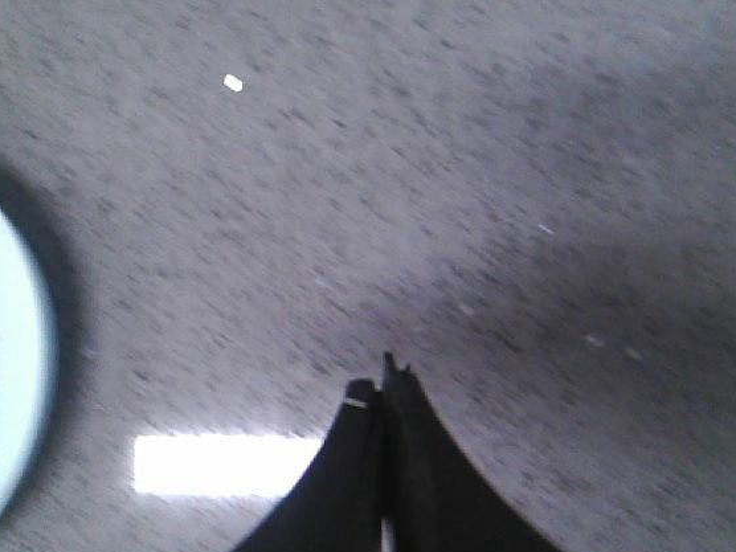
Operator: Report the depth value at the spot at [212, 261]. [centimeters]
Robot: approx. 25.1 cm
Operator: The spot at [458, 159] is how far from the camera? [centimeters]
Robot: approx. 24.0 cm
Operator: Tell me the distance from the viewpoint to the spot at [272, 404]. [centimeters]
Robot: approx. 24.4 cm
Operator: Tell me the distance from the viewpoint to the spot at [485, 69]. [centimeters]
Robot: approx. 24.0 cm
